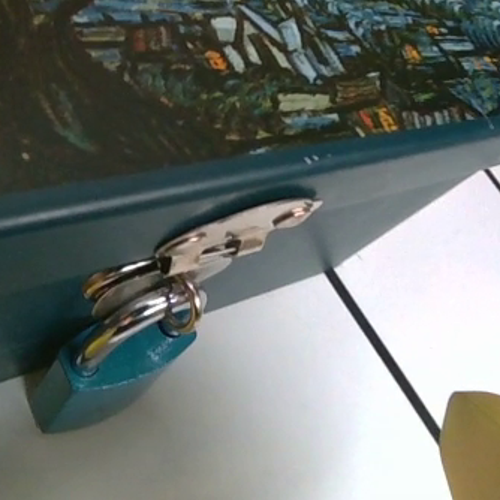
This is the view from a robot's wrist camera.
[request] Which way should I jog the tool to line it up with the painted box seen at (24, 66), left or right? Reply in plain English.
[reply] For alignment with the painted box seen at (24, 66), the direction of travel is left.
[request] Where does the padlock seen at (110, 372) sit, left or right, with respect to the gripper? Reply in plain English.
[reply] The lateral correction needed for the padlock seen at (110, 372) is to the left.
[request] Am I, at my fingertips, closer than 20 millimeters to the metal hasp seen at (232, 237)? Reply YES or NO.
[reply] NO
